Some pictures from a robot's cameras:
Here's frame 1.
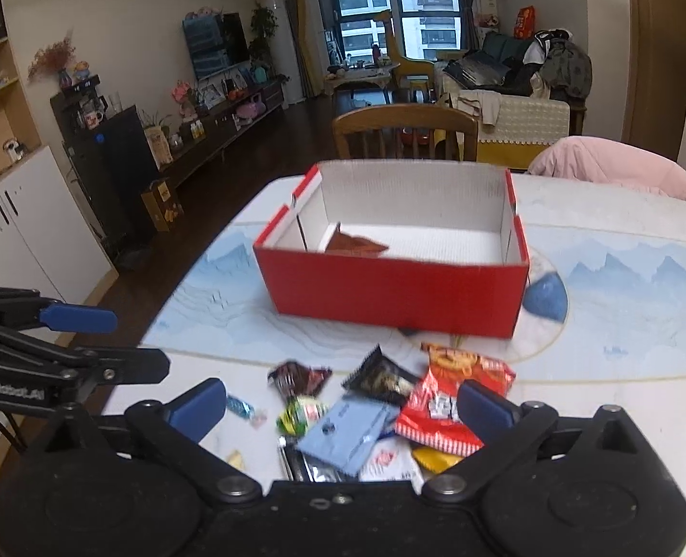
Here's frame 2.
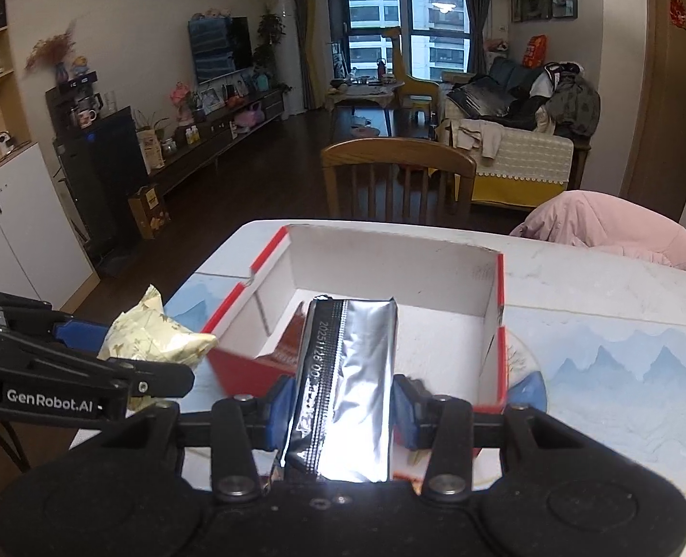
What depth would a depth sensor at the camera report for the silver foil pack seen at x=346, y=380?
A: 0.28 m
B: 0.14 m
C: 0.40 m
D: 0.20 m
B
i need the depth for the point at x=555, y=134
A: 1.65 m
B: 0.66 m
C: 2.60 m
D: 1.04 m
A
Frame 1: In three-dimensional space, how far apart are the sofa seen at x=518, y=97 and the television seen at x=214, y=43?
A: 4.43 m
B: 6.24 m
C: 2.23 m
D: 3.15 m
D
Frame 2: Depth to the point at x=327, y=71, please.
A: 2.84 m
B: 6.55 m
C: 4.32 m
C
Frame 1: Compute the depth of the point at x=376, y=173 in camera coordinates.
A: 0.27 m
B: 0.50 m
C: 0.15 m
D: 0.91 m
B
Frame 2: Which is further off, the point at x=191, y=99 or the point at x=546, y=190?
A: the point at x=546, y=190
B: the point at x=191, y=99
B
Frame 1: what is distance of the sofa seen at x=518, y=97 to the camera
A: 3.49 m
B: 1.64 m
B
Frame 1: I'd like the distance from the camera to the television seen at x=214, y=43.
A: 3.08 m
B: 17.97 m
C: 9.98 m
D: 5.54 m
A
